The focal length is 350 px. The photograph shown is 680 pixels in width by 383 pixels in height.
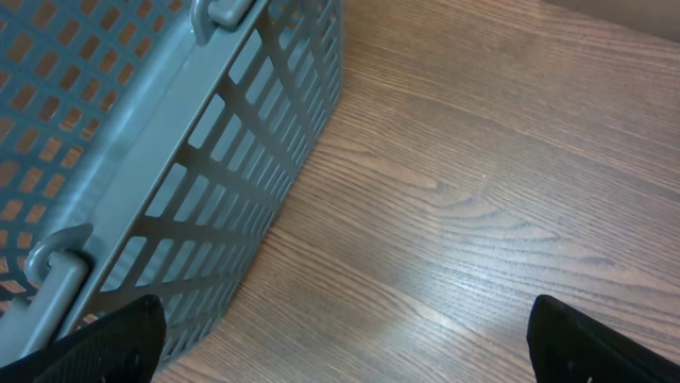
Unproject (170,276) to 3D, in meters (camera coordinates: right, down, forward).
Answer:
(-0.098, 0.047, 0.196)

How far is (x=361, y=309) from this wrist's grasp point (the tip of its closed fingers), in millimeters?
279

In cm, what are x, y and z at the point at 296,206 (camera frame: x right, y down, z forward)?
(-5.0, 1.6, 39.0)

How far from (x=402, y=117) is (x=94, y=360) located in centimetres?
37.0

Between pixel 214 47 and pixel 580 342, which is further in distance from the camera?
pixel 214 47

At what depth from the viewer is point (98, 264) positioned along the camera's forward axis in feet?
0.384

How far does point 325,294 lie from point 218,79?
0.917ft

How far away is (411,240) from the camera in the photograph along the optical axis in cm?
36.8

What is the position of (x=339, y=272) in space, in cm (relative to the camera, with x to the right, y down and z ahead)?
(-0.2, 8.5, 36.9)

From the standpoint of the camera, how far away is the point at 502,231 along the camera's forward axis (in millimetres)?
359

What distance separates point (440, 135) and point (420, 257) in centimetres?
13.8

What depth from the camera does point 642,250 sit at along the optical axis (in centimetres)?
34.0

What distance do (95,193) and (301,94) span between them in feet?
0.943

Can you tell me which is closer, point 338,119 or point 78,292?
point 78,292

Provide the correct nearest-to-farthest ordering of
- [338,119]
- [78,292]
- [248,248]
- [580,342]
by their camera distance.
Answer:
[580,342], [78,292], [248,248], [338,119]

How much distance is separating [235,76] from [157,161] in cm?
6.4

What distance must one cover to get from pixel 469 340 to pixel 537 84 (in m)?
0.290

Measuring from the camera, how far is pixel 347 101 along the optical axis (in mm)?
409

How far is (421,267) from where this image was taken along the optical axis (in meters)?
0.361

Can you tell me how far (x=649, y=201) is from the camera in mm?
349

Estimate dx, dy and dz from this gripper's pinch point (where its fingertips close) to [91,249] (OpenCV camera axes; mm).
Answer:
(-85, -14, 22)

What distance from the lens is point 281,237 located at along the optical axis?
384 mm

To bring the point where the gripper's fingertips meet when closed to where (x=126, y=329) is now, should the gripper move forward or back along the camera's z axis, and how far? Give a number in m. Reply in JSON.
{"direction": "back", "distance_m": 0.017}

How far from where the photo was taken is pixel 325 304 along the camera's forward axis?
1.195 feet

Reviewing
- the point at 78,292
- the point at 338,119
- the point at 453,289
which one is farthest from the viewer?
the point at 338,119

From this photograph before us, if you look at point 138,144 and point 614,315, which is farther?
point 614,315

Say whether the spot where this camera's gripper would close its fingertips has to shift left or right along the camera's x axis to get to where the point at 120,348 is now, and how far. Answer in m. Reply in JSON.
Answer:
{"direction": "left", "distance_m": 0.049}
